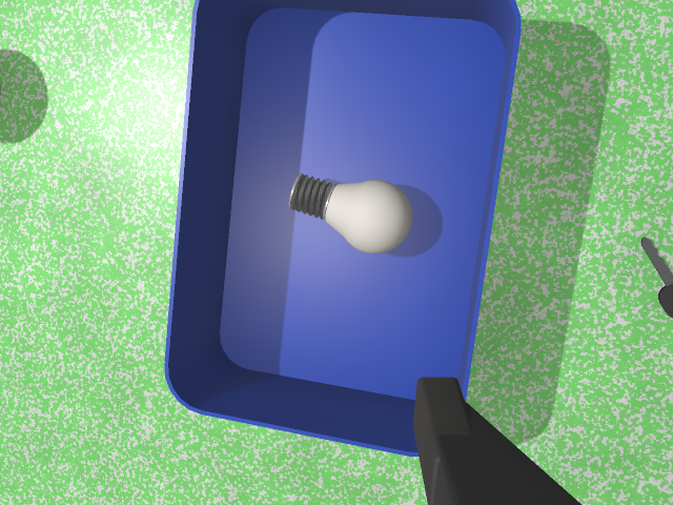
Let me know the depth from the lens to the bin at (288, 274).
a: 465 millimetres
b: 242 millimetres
a
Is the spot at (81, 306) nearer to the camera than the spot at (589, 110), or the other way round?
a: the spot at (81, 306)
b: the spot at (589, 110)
b
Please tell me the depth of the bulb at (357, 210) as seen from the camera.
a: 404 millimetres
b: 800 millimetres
a
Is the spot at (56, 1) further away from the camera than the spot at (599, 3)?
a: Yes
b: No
a
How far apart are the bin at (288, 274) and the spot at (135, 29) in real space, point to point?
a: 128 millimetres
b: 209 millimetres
b
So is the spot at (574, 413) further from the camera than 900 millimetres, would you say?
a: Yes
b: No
b
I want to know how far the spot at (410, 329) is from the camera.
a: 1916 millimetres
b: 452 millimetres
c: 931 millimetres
b
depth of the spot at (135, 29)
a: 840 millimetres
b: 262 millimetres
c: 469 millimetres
c
